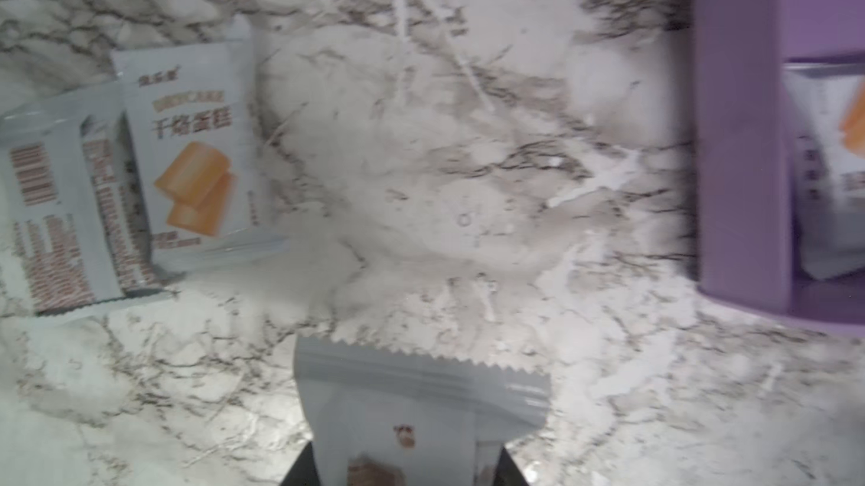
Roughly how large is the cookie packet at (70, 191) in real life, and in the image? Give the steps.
Physical size ~ 7.3 cm
Edges: (45, 99), (102, 304)
Apparent size = sqrt((102 - 45)**2 + (304 - 99)**2) = 213 px
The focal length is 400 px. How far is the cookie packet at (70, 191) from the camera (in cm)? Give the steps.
Distance = focal length * physical size / apparent size = 400 * 7.3 / 213 = 13.7 cm
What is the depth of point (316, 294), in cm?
16.8
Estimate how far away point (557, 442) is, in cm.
18.0
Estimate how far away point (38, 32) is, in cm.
15.5
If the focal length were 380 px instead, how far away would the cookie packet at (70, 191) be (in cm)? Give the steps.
Distance = focal length * physical size / apparent size = 380 * 7.3 / 213 = 13.0 cm
